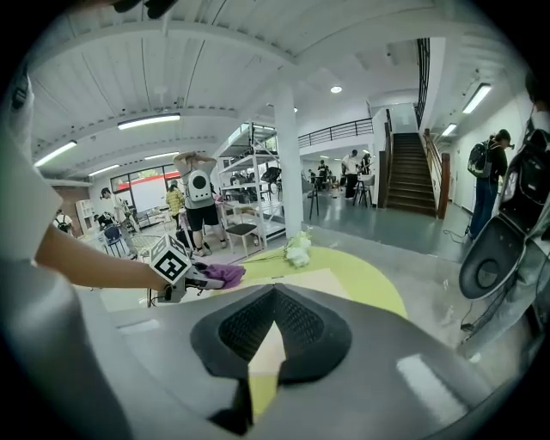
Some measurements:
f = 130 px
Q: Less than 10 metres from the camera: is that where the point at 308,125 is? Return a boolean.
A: true
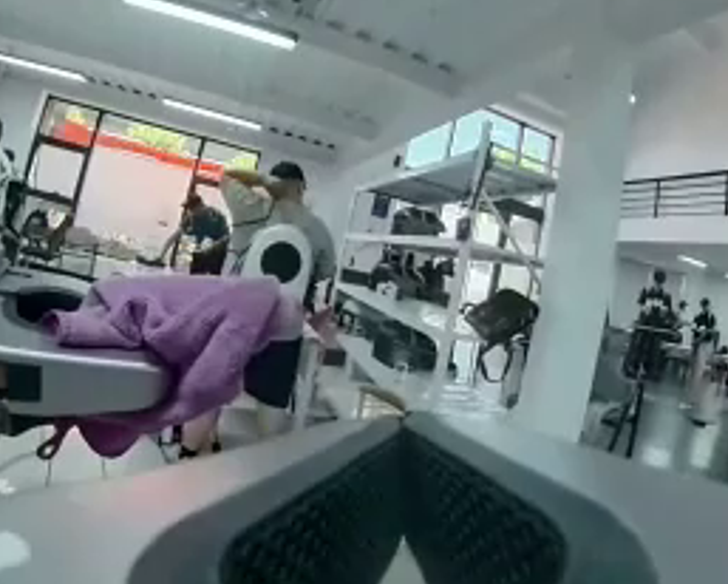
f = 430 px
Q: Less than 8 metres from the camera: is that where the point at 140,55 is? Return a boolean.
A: true
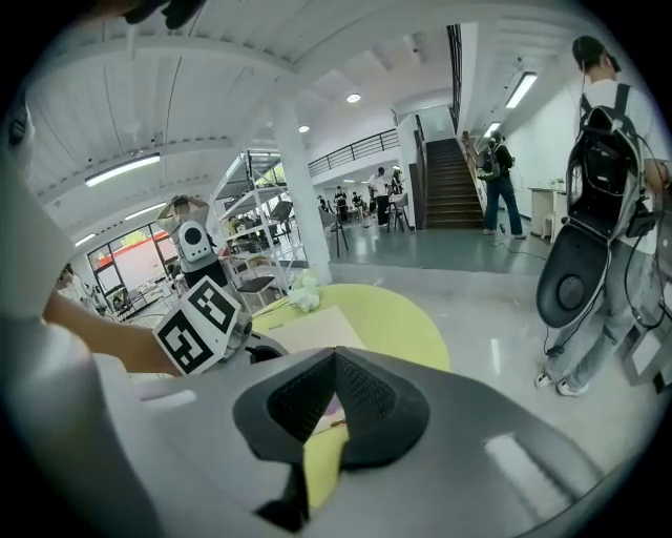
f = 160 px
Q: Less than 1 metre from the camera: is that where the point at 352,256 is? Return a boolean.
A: false
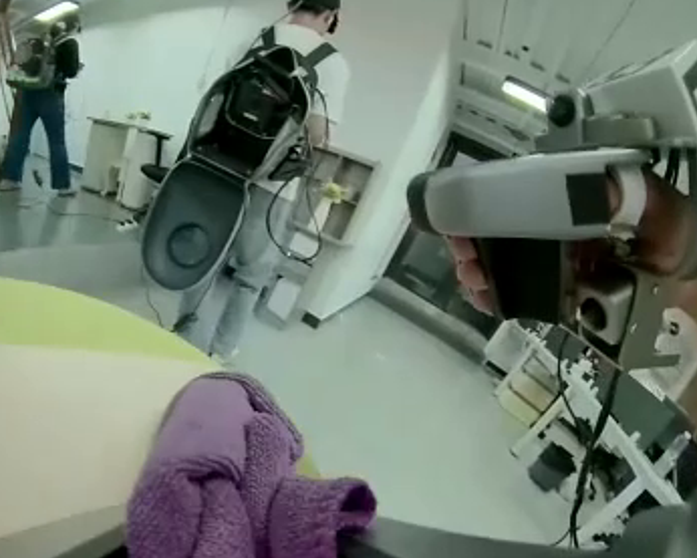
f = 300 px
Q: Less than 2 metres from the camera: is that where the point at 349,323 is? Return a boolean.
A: false
